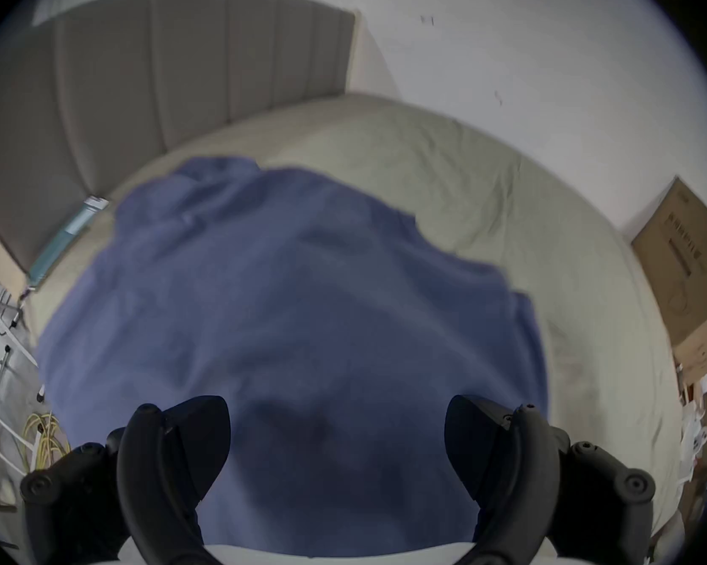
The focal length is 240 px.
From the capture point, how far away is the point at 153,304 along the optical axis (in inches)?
5.34

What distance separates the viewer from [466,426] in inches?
3.14

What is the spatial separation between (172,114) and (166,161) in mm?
92

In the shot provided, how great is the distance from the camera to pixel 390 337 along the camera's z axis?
14.8cm

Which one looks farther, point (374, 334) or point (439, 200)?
point (439, 200)

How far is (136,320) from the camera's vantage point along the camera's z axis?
0.412 ft

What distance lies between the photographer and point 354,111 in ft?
1.68

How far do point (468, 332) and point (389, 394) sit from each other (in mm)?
79

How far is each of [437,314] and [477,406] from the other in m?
0.10

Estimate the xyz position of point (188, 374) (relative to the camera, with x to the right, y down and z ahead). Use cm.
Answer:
(-9.7, 5.4, 11.4)

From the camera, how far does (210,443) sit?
0.07 metres

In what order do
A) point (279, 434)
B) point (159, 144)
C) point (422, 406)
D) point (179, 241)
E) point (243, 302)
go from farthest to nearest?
point (159, 144)
point (179, 241)
point (243, 302)
point (422, 406)
point (279, 434)

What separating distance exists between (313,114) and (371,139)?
19.4 cm

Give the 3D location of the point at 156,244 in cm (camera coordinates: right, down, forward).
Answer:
(-16.9, -3.5, 16.0)

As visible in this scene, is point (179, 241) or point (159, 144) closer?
point (179, 241)

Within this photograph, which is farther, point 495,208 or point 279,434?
point 495,208

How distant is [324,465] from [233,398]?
0.06 meters

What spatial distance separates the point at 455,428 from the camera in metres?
0.09

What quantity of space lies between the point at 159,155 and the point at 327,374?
44.0 cm

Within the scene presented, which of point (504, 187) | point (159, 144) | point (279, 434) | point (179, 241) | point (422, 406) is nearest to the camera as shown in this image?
point (279, 434)

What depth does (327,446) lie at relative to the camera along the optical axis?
104mm

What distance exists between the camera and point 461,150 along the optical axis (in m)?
0.44

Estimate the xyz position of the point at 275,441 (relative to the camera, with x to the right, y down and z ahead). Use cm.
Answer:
(-3.9, 8.1, 10.1)
